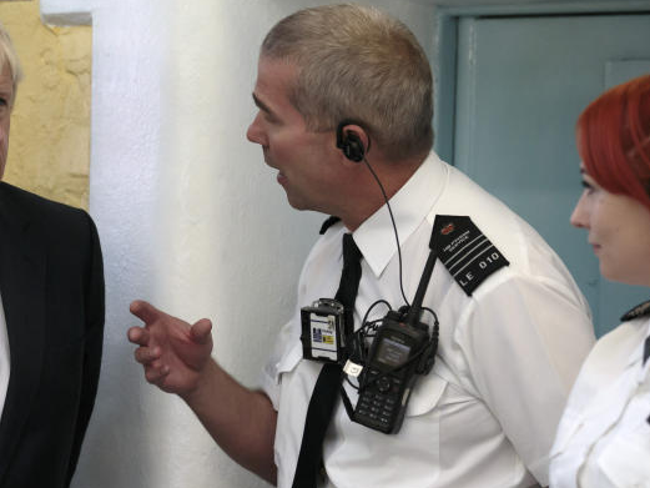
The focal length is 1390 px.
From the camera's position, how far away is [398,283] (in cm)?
252

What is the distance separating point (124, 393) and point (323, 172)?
2.97 ft

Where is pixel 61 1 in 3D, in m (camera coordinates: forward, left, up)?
(3.18, 0.60, 0.55)

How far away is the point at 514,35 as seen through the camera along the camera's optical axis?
355cm

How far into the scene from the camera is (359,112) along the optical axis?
2501 millimetres

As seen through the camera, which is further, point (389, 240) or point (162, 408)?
point (162, 408)

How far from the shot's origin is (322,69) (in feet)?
8.22

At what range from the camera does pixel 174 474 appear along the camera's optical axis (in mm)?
3108

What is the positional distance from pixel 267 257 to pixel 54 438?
83 cm

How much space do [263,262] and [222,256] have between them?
14cm

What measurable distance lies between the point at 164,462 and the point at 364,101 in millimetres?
1059

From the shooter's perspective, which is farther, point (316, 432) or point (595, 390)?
point (316, 432)

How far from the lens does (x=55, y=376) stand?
2595 millimetres

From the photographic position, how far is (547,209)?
11.5 ft

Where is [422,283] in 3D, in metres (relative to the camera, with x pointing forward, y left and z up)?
(2.43, -0.17, -0.07)

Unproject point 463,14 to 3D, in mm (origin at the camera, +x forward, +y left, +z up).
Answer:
(3598, -349, 581)

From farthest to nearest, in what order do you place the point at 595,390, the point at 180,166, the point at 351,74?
1. the point at 180,166
2. the point at 351,74
3. the point at 595,390

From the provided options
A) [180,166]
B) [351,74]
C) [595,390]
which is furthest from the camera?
[180,166]

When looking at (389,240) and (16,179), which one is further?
(16,179)

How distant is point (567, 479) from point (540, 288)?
1.52 feet

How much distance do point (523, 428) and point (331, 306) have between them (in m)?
0.44

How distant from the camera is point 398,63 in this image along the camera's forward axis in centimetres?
252

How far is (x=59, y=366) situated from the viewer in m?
2.61
